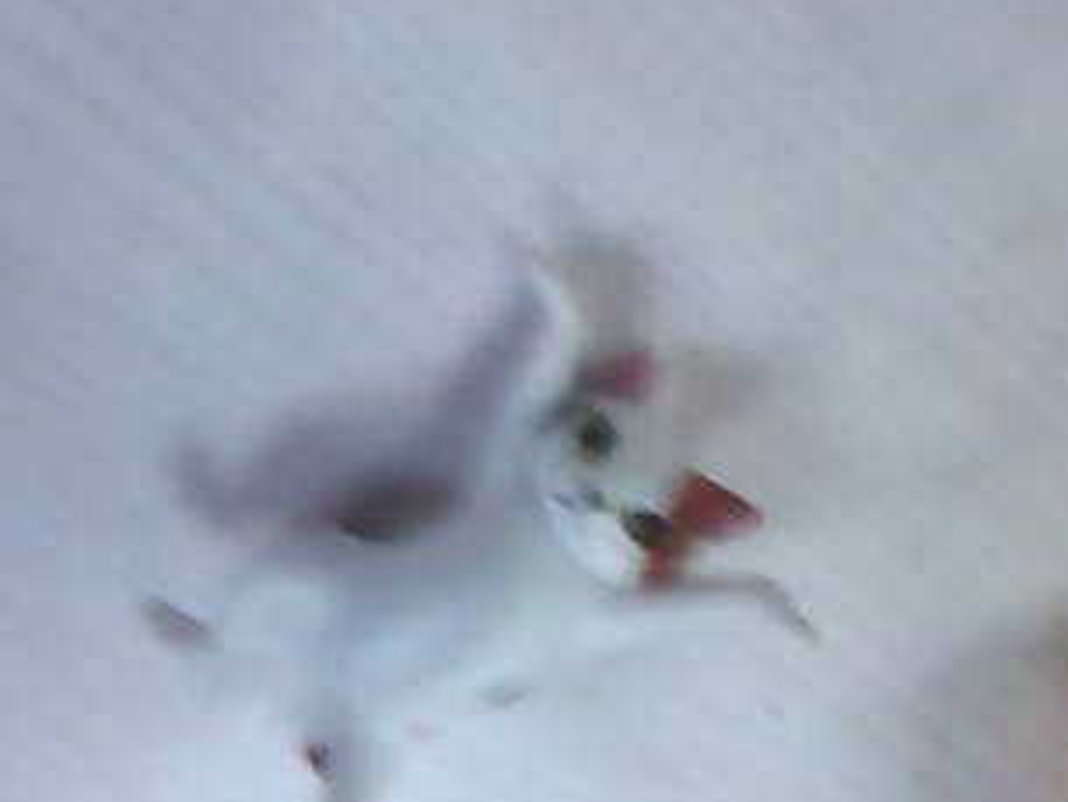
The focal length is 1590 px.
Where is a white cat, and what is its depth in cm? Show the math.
Position in the image: (551, 562)
Edges: (263, 689), (669, 447)
Span in the image = √((669 − 263)² + (689 − 447)²) = 473 px
Physical span ≈ 5.2 cm
Distance from the camera = focal length × physical span / span in the image = 1590 × 5.2 / 473 = 17.5 cm
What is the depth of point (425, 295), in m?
0.16
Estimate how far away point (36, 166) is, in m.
0.15
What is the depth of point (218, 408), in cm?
16.1
